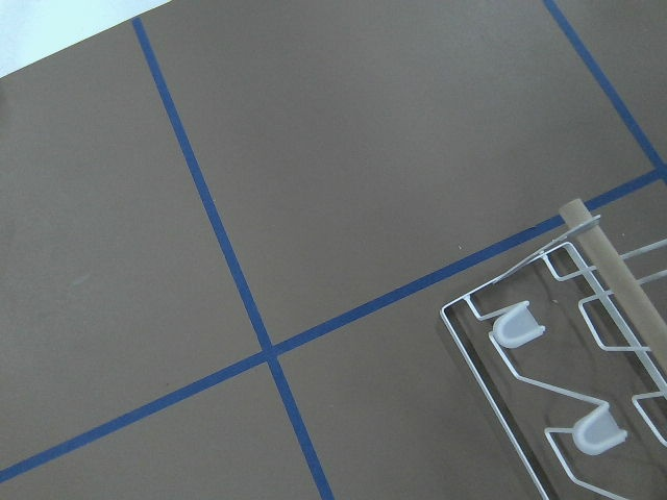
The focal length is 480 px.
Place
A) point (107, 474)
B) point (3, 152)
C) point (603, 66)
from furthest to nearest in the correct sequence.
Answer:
1. point (3, 152)
2. point (603, 66)
3. point (107, 474)

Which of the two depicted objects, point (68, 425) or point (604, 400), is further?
point (68, 425)

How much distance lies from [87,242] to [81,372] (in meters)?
0.128

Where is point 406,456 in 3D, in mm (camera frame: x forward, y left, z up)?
(414, -63, -175)

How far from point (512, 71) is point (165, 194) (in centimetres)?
37.2

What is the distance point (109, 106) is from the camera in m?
0.520

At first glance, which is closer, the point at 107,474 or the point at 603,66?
the point at 107,474

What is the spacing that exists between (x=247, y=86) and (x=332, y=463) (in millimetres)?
379

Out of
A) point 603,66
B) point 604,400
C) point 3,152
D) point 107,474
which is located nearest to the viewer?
point 604,400

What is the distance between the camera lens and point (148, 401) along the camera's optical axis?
1.460 ft

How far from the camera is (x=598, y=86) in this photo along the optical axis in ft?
1.556

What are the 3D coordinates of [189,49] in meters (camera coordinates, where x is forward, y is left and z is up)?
(0.527, 0.157, 0.221)

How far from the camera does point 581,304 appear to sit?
424mm

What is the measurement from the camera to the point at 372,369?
0.433m

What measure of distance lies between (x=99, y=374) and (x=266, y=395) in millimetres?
161

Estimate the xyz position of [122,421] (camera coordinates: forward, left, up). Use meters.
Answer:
(0.443, 0.194, -0.155)

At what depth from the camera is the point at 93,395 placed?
0.451m

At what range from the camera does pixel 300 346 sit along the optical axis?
444 mm

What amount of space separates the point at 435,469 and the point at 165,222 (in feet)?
1.117

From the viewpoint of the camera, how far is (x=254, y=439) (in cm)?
43.0

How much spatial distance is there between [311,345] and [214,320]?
0.095m

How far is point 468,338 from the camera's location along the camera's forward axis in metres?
0.430

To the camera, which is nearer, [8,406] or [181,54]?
[8,406]
